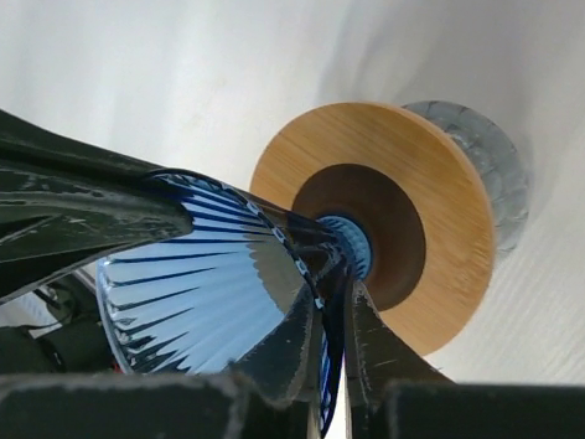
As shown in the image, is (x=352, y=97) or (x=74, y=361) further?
(x=74, y=361)

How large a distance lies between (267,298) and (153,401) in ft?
0.57

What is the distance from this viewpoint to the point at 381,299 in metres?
0.21

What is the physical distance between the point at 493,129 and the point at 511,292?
3.84 inches

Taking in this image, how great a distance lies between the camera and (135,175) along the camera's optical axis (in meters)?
0.15

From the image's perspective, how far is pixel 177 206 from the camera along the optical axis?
0.16m

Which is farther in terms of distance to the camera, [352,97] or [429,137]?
[352,97]

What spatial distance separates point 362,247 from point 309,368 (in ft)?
0.40

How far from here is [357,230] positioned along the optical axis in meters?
0.20

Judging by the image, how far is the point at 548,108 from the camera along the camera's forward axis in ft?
0.83

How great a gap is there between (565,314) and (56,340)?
46.3 cm

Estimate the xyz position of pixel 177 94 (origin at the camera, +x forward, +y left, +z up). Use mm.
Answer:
(412, 93, 102)

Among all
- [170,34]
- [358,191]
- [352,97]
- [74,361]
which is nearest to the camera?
[358,191]

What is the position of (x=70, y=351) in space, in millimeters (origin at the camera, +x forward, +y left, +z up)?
(499, 221, -132)

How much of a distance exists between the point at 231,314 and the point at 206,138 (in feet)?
0.75

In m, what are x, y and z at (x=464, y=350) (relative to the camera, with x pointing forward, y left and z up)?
(0.305, -0.112, -0.086)

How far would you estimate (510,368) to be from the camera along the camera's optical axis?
29.0 centimetres

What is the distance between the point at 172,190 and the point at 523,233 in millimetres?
208

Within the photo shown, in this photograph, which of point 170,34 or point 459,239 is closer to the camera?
point 459,239

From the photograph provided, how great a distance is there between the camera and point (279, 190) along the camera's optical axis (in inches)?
9.48

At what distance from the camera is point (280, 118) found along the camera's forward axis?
0.36 meters

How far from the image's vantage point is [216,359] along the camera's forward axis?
0.662 ft

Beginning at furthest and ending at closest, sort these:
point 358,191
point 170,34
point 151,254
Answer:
point 170,34 → point 358,191 → point 151,254
